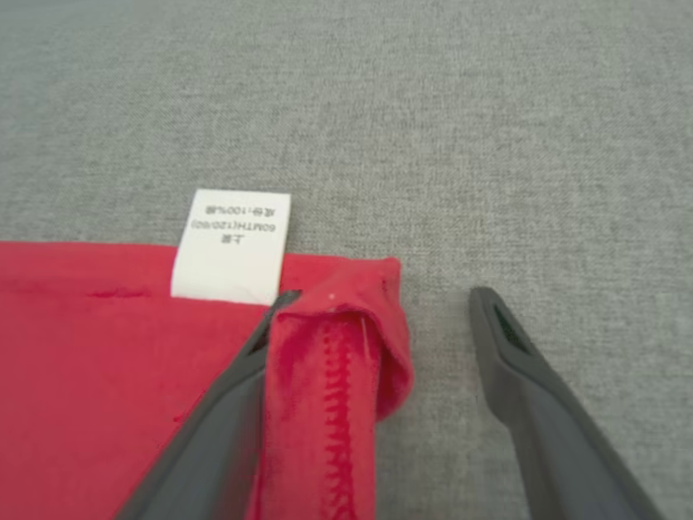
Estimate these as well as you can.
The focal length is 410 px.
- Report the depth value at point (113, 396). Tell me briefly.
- Seen from the camera, point (113, 396) lies at a depth of 9.9 cm.
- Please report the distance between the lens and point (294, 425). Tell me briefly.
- In camera coordinates, point (294, 425) has a depth of 7.5 cm.
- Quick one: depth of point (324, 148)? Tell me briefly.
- The estimated depth of point (324, 148) from the camera is 12.9 cm.
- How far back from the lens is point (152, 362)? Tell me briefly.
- Point (152, 362) appears at a camera distance of 10.2 cm.
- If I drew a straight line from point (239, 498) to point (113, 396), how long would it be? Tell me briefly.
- distance from point (239, 498) to point (113, 396) is roughly 4.9 cm
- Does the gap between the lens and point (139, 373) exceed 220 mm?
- no
